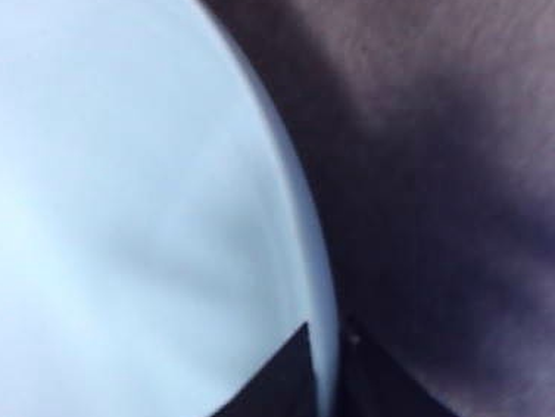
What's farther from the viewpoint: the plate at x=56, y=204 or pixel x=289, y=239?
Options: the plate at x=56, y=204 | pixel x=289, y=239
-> the plate at x=56, y=204
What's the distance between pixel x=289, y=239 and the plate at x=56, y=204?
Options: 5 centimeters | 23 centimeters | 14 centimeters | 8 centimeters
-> 8 centimeters
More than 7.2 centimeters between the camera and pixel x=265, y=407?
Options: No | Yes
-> Yes
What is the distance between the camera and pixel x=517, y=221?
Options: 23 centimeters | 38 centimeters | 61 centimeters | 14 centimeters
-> 14 centimeters
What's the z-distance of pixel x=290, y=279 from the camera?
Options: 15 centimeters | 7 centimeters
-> 15 centimeters
